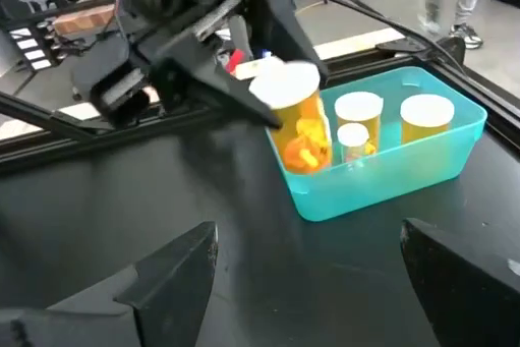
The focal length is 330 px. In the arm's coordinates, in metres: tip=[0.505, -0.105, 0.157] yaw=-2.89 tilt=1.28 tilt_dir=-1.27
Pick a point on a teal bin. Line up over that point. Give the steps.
Teal bin: pixel (440, 153)
Spot straight below the gripper: below the picture
Offset right in the picture ≈ 0.110 m
Offset up in the picture ≈ 0.167 m
Picture right, in the arm's axes = (cos(yaw), sin(yaw)) = (cos(-2.89), sin(-2.89)) = (-0.969, -0.249)
Picture up, in the arm's axes = (-sin(yaw), cos(yaw)) = (0.249, -0.969)
Move = offset right · picture right + offset up · picture up = 0.110 · (-0.969, -0.249) + 0.167 · (0.249, -0.969) = (-0.065, -0.189) m
Goal = tip + move = (0.505, -0.105) + (-0.065, -0.189) = (0.440, -0.294) m
Distance to move = √((-0.065)² + (-0.189)²) = 0.200 m
Lined up to begin with (within 0.02 m)? 0.200 ≥ 0.02, so no
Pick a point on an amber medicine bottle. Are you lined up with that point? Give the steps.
Amber medicine bottle: pixel (296, 121)
Spot straight below the gripper: below the picture
Offset right in the picture ≈ -0.005 m
Offset up in the picture ≈ 0.113 m
Picture right, in the arm's axes = (cos(yaw), sin(yaw)) = (cos(-2.89), sin(-2.89)) = (-0.969, -0.249)
Picture up, in the arm's axes = (-sin(yaw), cos(yaw)) = (0.249, -0.969)
Move = offset right · picture right + offset up · picture up = -0.005 · (-0.969, -0.249) + 0.113 · (0.249, -0.969) = (0.033, -0.108) m
Goal = tip + move = (0.505, -0.105) + (0.033, -0.108) = (0.538, -0.213) m
Distance to move = √(0.033² + (-0.108)²) = 0.113 m
Lined up (within 0.02 m)? 0.113 ≥ 0.02, so no
